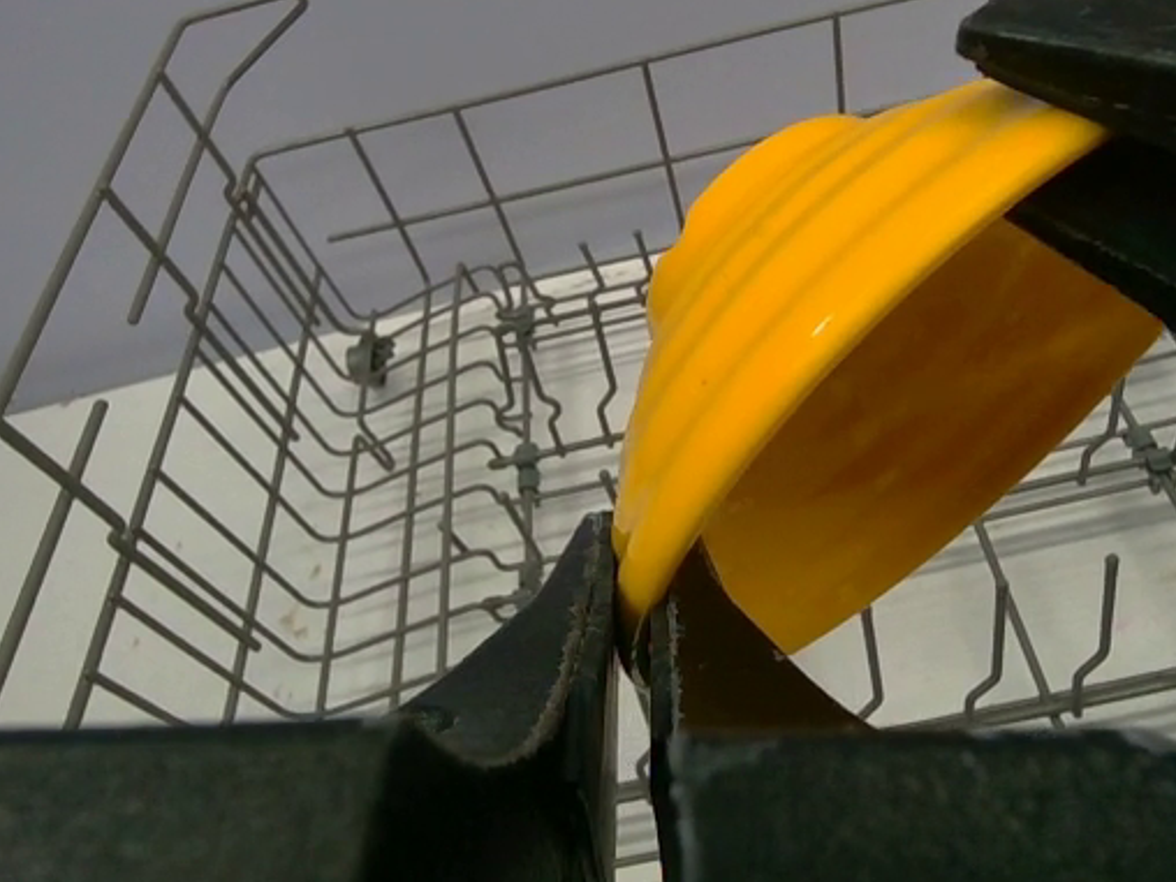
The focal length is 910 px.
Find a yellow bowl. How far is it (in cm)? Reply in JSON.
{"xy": [866, 255], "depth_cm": 10.3}
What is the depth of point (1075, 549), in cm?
42.0
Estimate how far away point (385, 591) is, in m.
0.475
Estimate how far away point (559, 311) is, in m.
0.594
